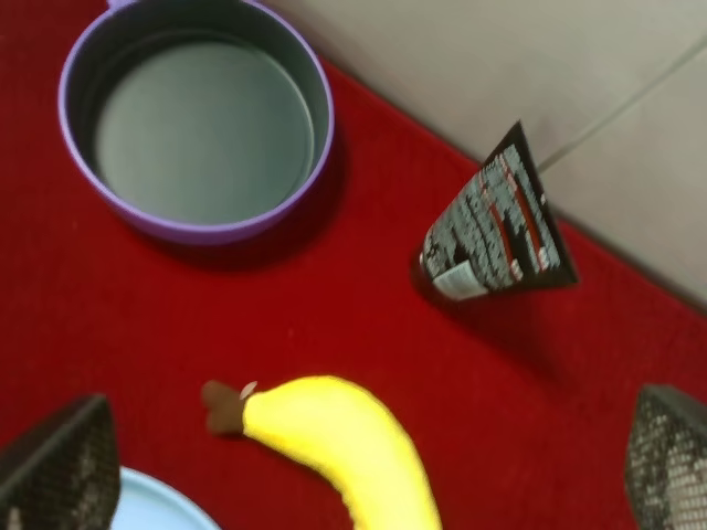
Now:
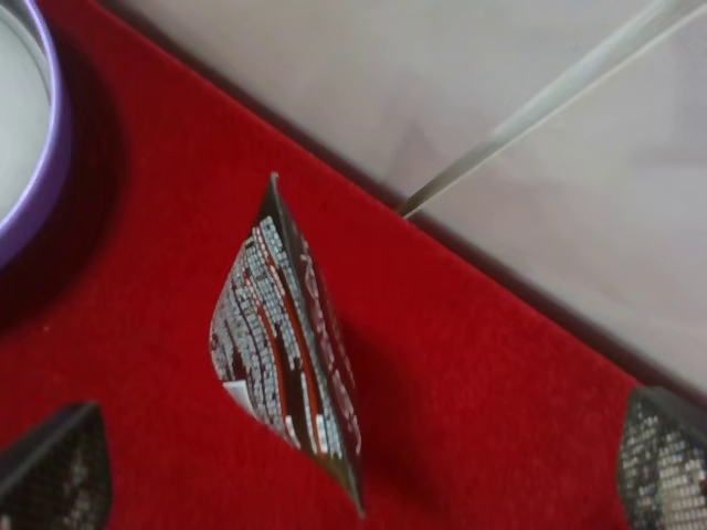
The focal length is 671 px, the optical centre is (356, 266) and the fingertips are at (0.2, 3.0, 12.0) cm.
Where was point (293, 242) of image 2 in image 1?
[527, 156]
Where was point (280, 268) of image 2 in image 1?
[515, 174]
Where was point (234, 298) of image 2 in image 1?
[467, 207]
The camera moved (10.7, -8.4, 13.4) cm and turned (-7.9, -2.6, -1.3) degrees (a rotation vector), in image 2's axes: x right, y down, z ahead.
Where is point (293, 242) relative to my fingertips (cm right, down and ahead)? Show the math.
Match in image 1: (527, 156)
Lens distortion: small
Without the rotation = (527, 156) rotated by (7.9, 2.6, 1.3) degrees = (570, 61)
Shift in x = 570 - 293 = 277 px
Pixels from centre = 570 - 356 = 214 px
Depth = (focal length · move right - pixels from centre · move ahead) / shift = (671 · 10.7 - 214 · 13.4) / 277 = (7179.7 - 2867.6) / 277 = 4312.1 / 277 = 15.6 cm
Right of the camera = (x - centre x) · depth / focal length = (293 - 356) · 15.6 / 671 = -1.5 cm
Down from the camera = (y - centre y) · depth / focal length = (242 - 266) · 15.6 / 671 = -0.6 cm
From the fingertips = (right, down, depth) - fingertips = (-1.5, -0.6, 15.6) - (0.2, 3.0, 12.0) = (-1.7, -3.6, 3.6) cm
Between the fingers? no
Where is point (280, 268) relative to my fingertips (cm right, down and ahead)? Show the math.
Match in image 1: (515, 174)
Lens distortion: small
Without the rotation = (515, 174) rotated by (7.9, 2.6, 1.3) degrees = (556, 80)
Shift in x = 556 - 280 = 276 px
Pixels from centre = 556 - 356 = 200 px
Depth = (focal length · move right - pixels from centre · move ahead) / shift = (671 · 10.7 - 200 · 13.4) / 276 = (7179.7 - 2680) / 276 = 4499.7 / 276 = 16.3 cm
Right of the camera = (x - centre x) · depth / focal length = (280 - 356) · 16.3 / 671 = -1.8 cm
Down from the camera = (y - centre y) · depth / focal length = (268 - 266) · 16.3 / 671 = 0.0 cm
From the fingertips = (right, down, depth) - fingertips = (-1.8, 0.0, 16.3) - (0.2, 3.0, 12.0) = (-2.0, -3.0, 4.3) cm
Between the fingers? no
